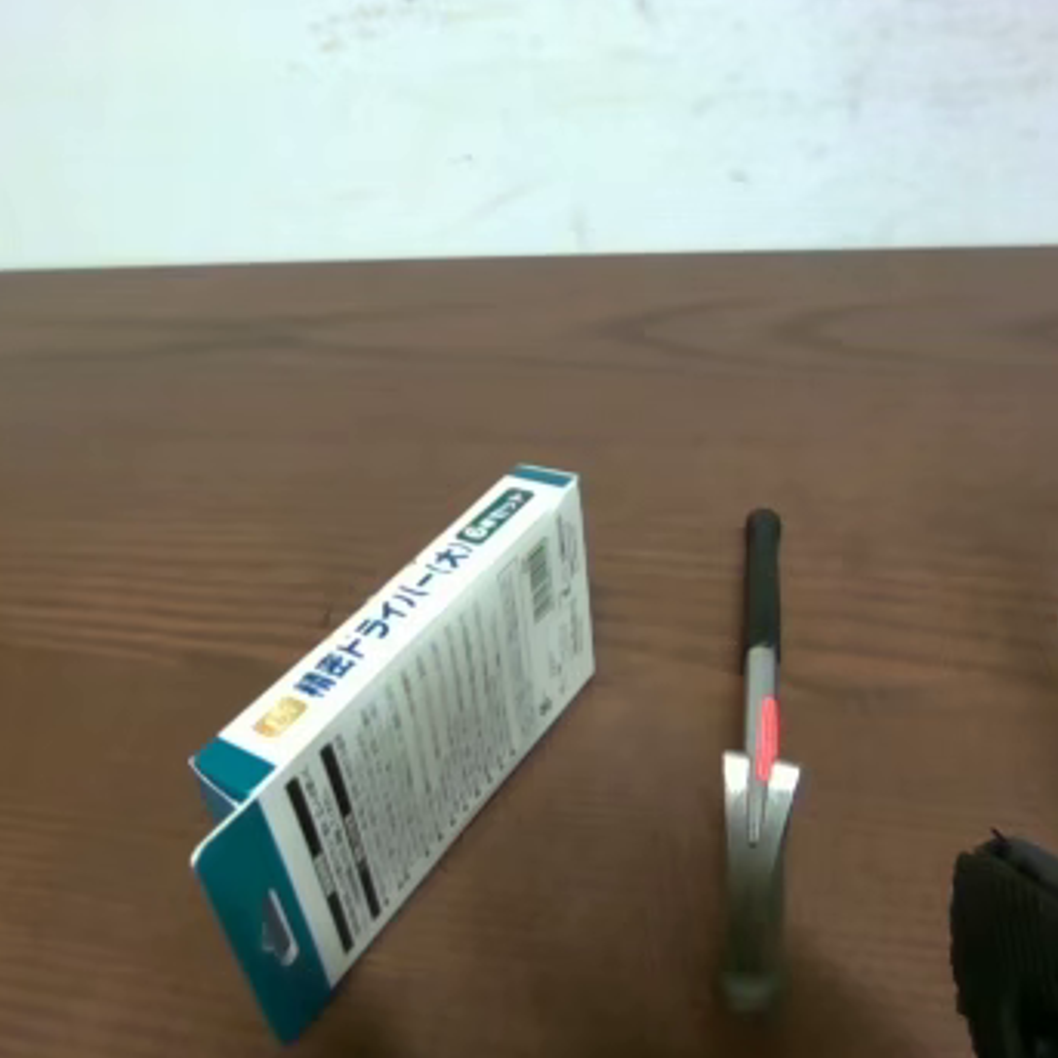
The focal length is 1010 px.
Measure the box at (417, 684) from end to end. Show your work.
Actual span ~ 14.6 cm
Opposite edges: (222, 926), (578, 488)
Span in the image = sqrt((578 - 222)**2 + (926 - 488)**2) = 564 px
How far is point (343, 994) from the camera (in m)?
0.252
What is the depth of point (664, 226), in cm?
58.6
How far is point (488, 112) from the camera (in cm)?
56.2
